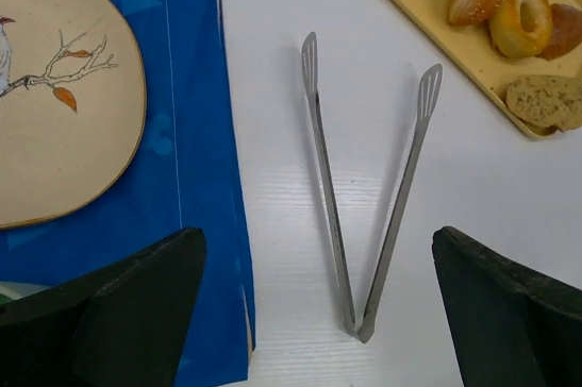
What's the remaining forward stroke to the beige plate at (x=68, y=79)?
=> ~0.175 m.
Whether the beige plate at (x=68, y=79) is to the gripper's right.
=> Nope.
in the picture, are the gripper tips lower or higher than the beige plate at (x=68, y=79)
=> Lower.
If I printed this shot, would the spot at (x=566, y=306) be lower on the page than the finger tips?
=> Yep.
